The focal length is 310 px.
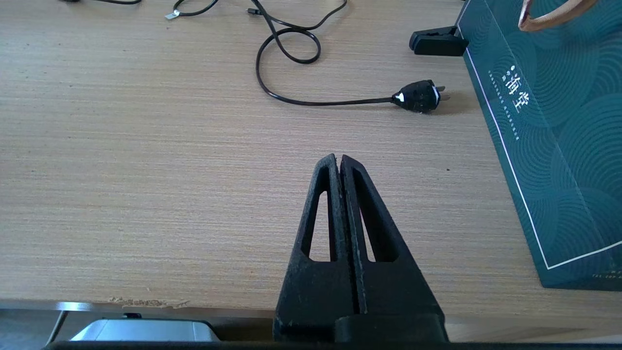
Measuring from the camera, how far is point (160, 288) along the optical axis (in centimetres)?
22.1

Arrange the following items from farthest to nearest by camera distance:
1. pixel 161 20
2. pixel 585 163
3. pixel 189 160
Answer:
1. pixel 161 20
2. pixel 189 160
3. pixel 585 163

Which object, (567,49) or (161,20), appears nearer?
(567,49)

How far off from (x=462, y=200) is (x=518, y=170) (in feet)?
0.173

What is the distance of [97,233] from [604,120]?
1.170 feet

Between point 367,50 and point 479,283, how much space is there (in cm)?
26.2

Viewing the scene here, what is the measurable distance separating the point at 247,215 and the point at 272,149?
6.6 cm

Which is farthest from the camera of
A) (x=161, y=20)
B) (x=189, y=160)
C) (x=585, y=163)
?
(x=161, y=20)

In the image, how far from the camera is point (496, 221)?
25.5 centimetres

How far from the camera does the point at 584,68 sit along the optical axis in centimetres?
20.5

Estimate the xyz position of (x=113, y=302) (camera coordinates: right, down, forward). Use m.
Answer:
(-0.138, 0.087, 0.216)

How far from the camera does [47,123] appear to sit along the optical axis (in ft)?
0.964

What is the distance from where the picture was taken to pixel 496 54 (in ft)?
0.972

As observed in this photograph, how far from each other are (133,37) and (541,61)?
406 millimetres

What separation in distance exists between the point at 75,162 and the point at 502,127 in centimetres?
38.2

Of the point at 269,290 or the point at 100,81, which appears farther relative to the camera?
the point at 100,81

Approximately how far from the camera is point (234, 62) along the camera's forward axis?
1.118ft

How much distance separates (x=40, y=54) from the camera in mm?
339

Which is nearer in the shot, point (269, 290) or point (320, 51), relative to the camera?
point (269, 290)

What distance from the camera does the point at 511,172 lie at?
270 millimetres

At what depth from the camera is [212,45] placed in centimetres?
35.4

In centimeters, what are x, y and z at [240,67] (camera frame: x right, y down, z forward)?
(-7.8, -11.7, 33.8)

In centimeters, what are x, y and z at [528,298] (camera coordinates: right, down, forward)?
(15.6, 8.8, 22.6)
